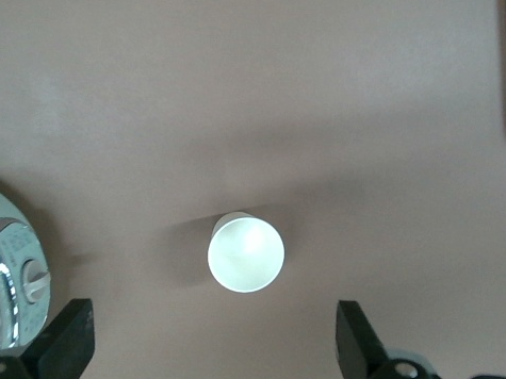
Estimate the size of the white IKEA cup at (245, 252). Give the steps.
Physical span ≈ 7.6 cm
Edge pixels: (233, 291), (257, 218)
Span in pixels = √((257 - 233)² + (291 - 218)²) = 77 px
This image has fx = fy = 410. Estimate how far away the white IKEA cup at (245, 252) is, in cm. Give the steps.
Distance from the camera = focal length × physical span / span in pixels = 410 × 7.6 / 77 = 40.5 cm
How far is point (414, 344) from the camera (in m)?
0.54
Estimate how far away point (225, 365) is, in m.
0.51
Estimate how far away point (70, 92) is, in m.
0.45
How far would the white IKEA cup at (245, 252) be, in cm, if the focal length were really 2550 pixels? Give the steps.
Distance from the camera = focal length × physical span / span in pixels = 2550 × 7.6 / 77 = 251.7 cm
